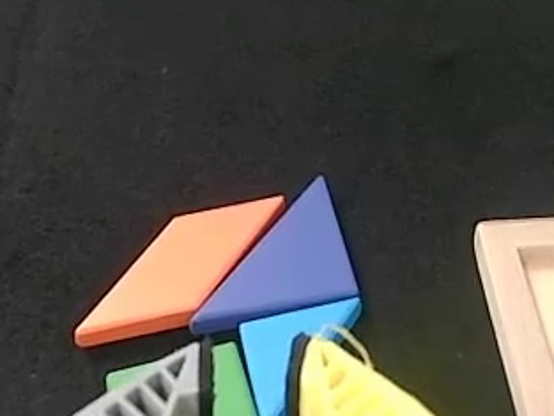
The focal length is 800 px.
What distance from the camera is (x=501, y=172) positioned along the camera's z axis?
258 millimetres

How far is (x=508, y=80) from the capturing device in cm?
28.8

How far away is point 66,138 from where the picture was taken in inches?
10.79

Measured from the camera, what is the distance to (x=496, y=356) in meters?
0.215

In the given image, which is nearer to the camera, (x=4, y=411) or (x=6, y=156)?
(x=4, y=411)

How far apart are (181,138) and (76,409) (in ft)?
0.336

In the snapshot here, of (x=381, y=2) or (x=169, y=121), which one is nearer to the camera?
(x=169, y=121)

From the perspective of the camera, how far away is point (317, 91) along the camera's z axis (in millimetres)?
287

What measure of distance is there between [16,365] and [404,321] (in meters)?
0.106

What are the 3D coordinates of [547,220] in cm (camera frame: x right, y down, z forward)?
(7.8, 0.4, 23.6)

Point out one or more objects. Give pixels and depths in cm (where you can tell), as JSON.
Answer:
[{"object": "light blue triangle", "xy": [277, 360]}, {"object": "dark blue triangle", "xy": [287, 277], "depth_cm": 22.1}, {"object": "orange parallelogram", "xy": [177, 273], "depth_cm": 22.5}]

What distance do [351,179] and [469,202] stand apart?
0.037 metres

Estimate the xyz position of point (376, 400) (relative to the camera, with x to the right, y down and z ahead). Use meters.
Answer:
(0.015, 0.029, 0.119)

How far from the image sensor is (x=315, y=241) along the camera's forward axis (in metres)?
0.230

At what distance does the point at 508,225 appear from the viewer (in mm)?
238

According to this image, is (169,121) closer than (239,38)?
Yes

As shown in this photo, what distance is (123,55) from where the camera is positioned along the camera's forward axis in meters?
0.304

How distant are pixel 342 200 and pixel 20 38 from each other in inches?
5.87
